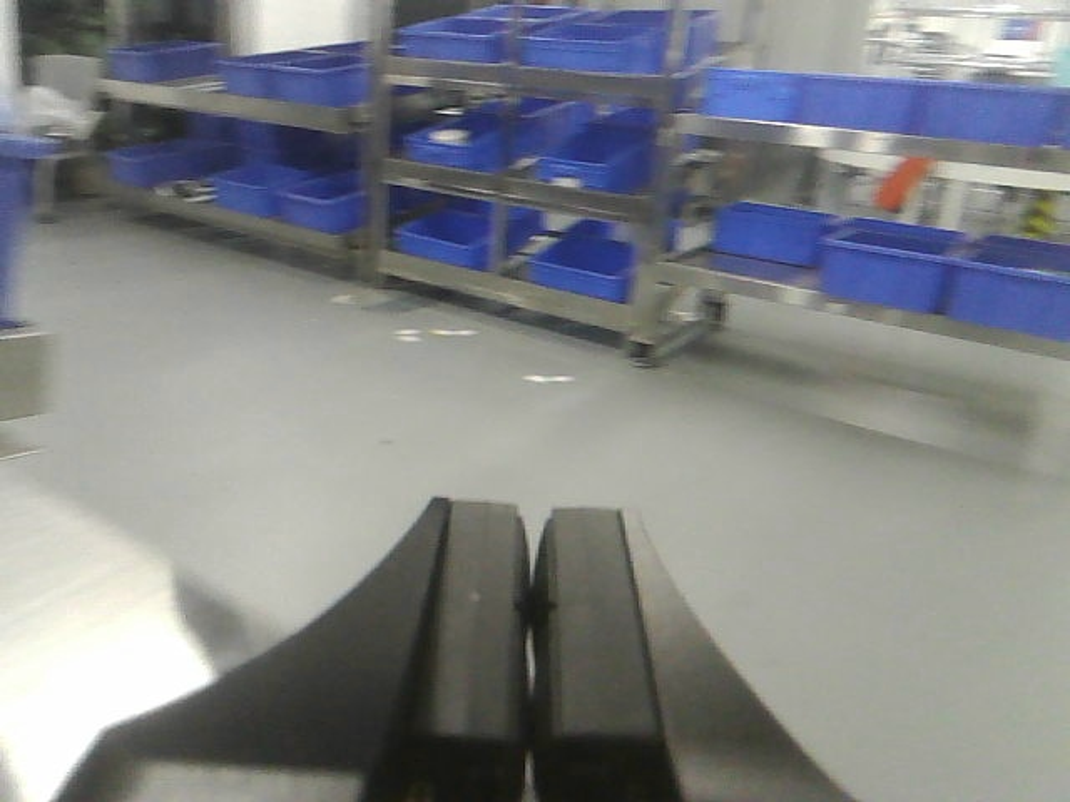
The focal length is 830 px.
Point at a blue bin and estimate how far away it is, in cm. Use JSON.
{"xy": [766, 233], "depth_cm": 278.4}
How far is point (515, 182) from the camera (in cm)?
294.0
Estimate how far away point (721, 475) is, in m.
2.161
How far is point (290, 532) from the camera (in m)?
1.837
